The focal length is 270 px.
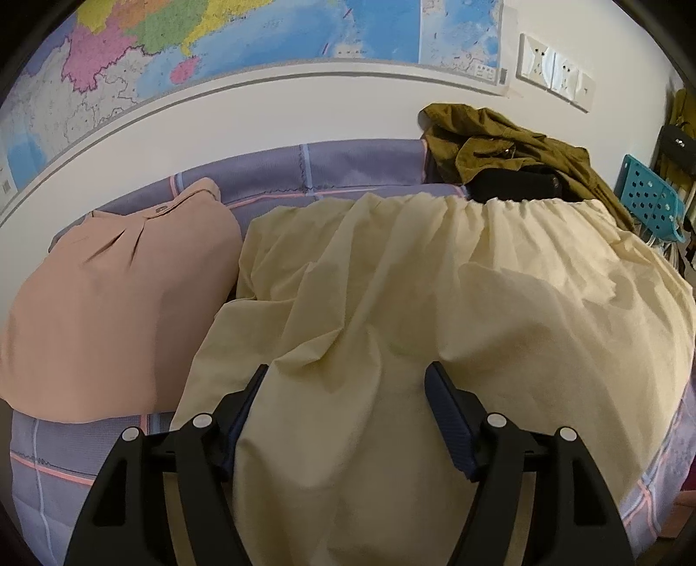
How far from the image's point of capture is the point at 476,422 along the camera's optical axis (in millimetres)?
72

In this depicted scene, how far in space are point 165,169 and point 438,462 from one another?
0.402 meters

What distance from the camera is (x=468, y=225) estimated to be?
0.165 metres

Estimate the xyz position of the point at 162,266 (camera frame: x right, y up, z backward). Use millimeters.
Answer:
(-139, 20, -161)

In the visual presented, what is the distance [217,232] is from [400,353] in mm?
167

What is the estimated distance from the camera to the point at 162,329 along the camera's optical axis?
0.128 metres

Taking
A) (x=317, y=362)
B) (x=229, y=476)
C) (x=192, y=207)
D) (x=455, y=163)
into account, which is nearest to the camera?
(x=229, y=476)

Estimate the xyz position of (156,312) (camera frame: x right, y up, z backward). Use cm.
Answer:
(-11.9, -1.1, -13.4)

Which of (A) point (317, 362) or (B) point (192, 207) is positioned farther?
(B) point (192, 207)

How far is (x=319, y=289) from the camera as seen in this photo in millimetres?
121

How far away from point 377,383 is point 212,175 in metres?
0.316

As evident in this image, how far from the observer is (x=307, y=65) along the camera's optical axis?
0.226 meters

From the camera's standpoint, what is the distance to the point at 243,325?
12.4 cm

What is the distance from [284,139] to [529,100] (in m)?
0.400

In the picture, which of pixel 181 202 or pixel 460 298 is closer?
pixel 460 298

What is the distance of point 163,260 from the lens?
0.544ft

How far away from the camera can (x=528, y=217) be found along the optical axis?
0.586 ft

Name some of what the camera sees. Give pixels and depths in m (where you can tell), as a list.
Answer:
- gathered elastic waistband (433,205)
- coloured wall map (217,39)
- crumpled olive-green jacket (500,144): 0.265 m
